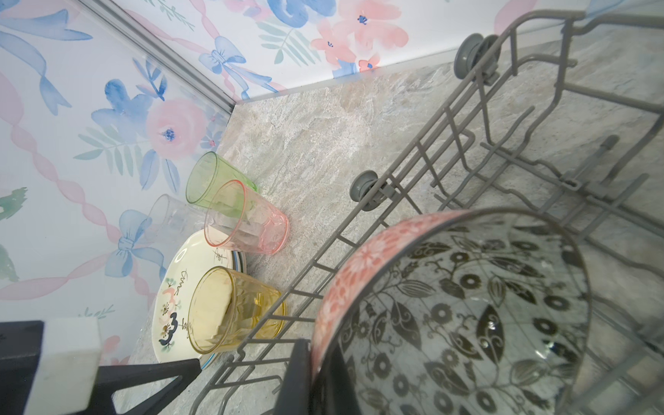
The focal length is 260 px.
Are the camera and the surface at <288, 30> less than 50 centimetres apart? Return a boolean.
True
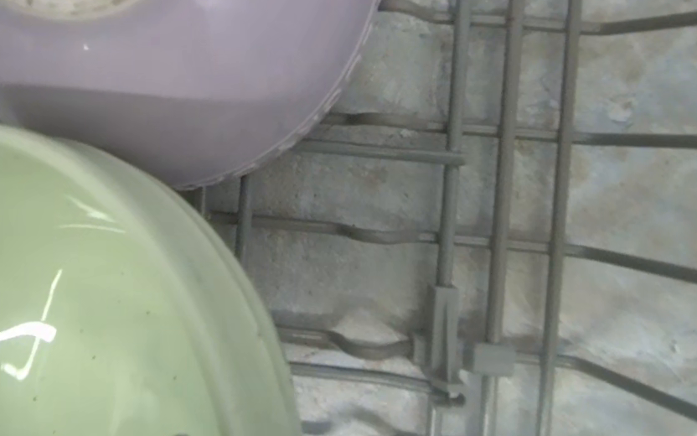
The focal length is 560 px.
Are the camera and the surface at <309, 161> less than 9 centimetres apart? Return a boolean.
False
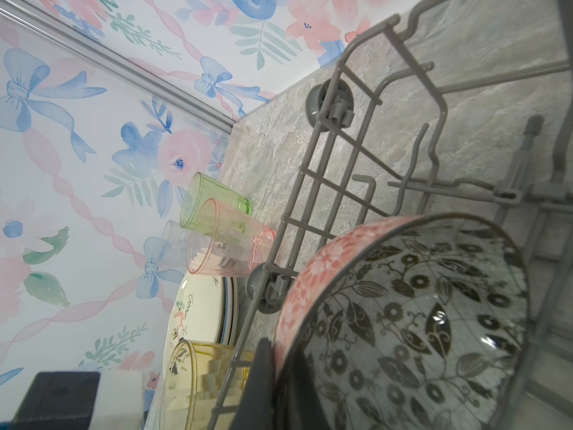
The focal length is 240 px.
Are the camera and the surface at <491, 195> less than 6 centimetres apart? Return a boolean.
False
